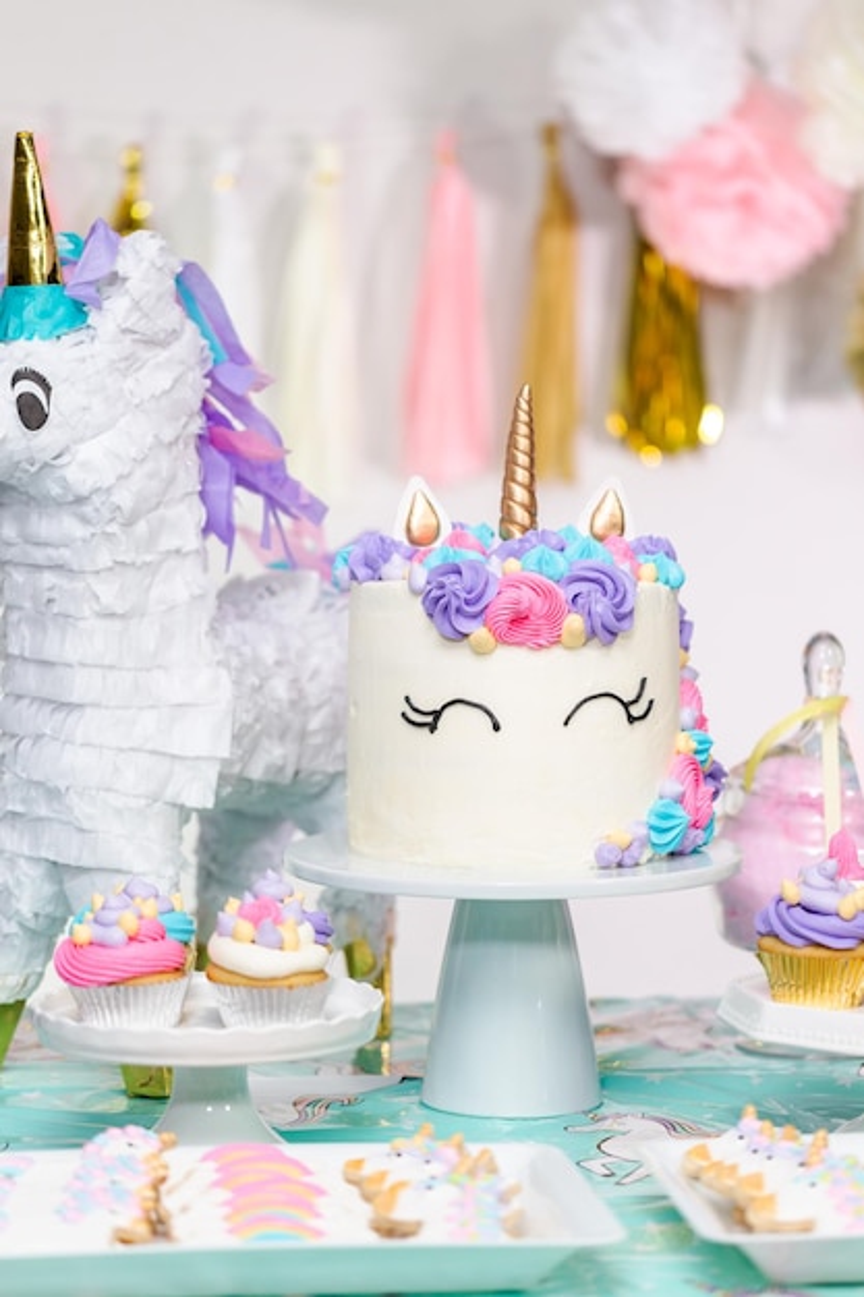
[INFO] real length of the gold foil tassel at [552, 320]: 0.9 ft
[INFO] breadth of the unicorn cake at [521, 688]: 0.6 ft
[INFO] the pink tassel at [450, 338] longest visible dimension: 0.9 ft
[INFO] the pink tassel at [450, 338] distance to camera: 8.5 ft
